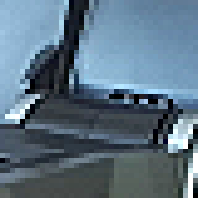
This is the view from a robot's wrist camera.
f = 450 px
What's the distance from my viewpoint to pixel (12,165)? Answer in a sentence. The estimated depth of pixel (12,165) from the camera is 211 millimeters.
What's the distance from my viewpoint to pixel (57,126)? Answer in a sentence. The estimated depth of pixel (57,126) from the camera is 375 millimeters.
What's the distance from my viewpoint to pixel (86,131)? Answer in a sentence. The estimated depth of pixel (86,131) from the camera is 362 millimeters.
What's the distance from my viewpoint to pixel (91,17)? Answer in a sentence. The estimated depth of pixel (91,17) from the camera is 517 millimeters.
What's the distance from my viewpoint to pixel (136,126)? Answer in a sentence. The estimated depth of pixel (136,126) from the camera is 350 millimeters.
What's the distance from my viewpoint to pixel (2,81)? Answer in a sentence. The estimated depth of pixel (2,81) from the camera is 525 millimeters.
